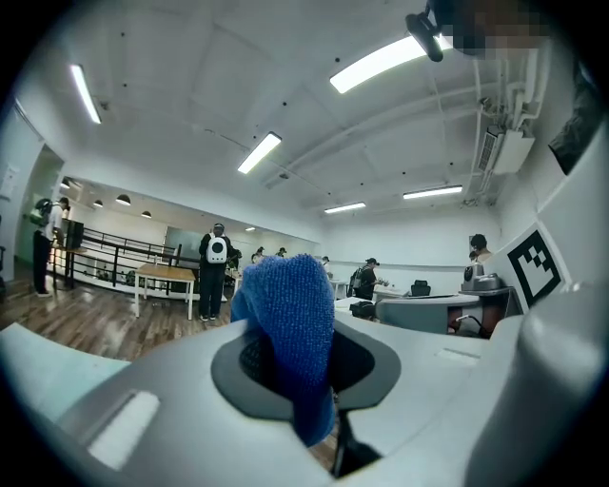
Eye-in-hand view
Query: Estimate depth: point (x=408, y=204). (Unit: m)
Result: The camera is 3.6m from point (x=408, y=204).
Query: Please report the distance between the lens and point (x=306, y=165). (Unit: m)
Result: About 3.0m from the camera.
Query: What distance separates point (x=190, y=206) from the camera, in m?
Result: Close to 2.7m.
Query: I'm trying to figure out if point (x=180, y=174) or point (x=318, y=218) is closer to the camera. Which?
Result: Point (x=180, y=174) is closest.
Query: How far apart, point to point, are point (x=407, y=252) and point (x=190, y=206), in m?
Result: Roughly 5.8m in a straight line.
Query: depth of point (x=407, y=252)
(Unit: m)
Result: Maybe 3.6m.
